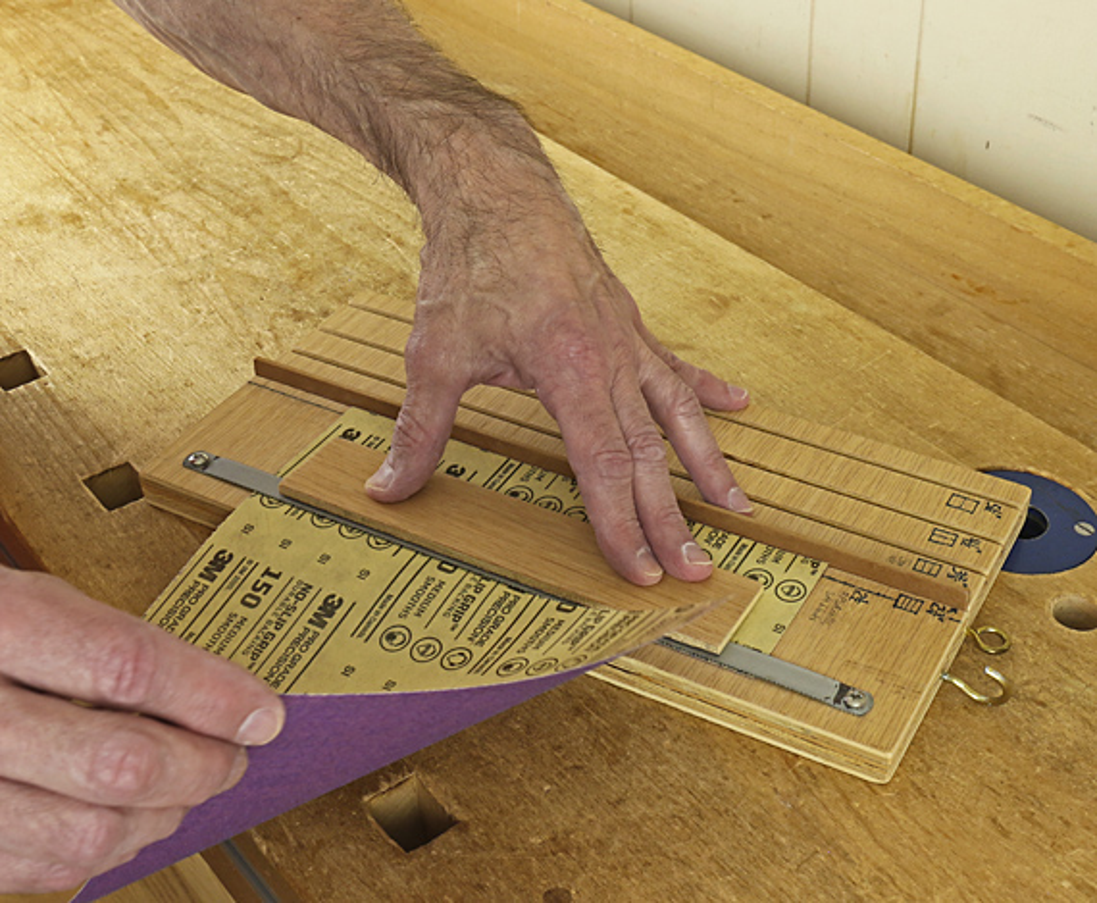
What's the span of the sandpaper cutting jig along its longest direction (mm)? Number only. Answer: 333
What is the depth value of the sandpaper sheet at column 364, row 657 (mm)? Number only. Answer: 724
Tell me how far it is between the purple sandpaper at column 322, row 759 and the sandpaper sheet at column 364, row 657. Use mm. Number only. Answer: 77
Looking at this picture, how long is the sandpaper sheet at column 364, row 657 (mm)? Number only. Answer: 271
